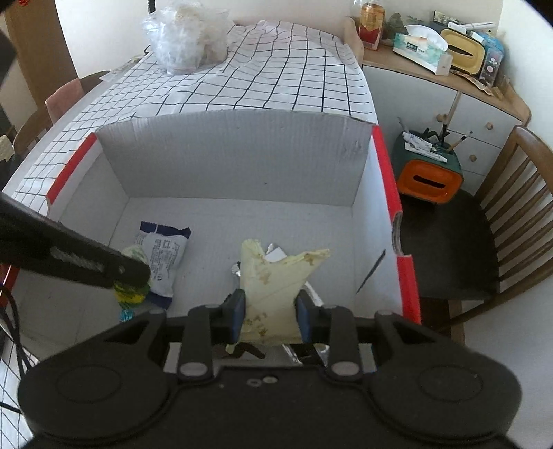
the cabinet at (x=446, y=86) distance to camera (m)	0.485
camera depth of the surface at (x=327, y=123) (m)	0.195
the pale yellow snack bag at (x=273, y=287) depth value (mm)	138
